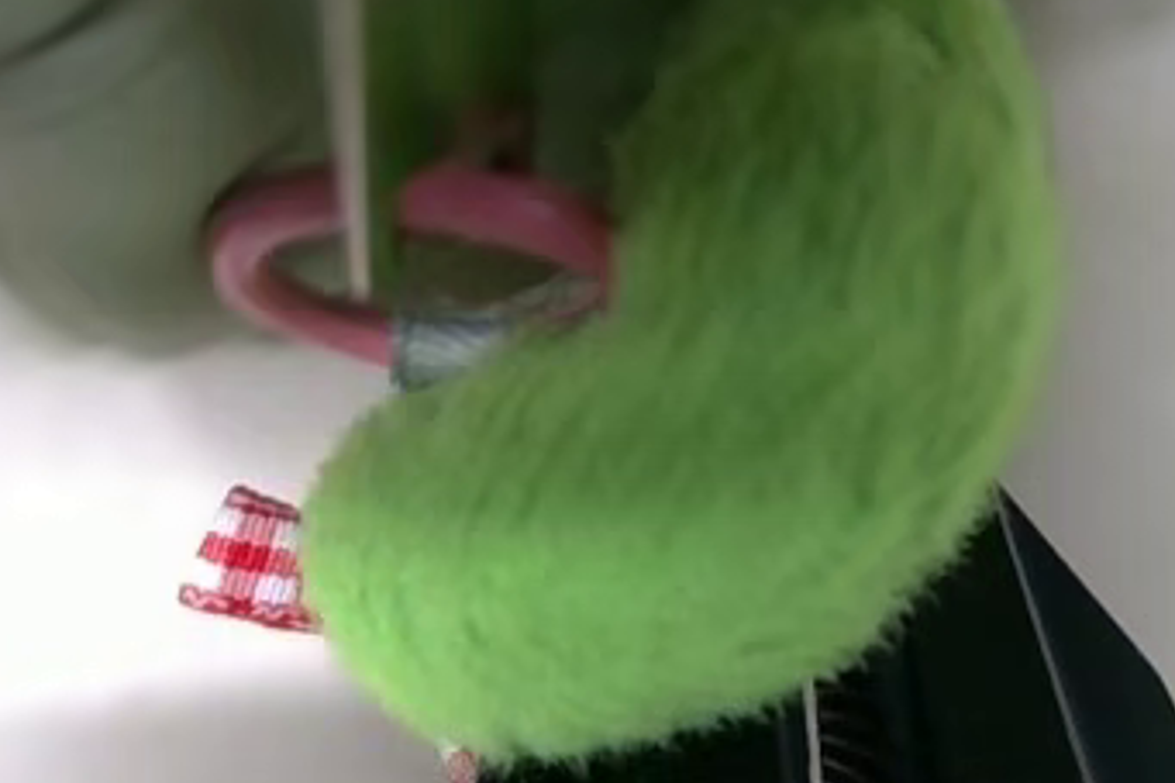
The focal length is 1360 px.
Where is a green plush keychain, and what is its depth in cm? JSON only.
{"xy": [611, 539], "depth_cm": 5.9}
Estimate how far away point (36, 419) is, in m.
0.109
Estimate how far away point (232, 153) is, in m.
0.077
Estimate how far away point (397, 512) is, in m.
0.063
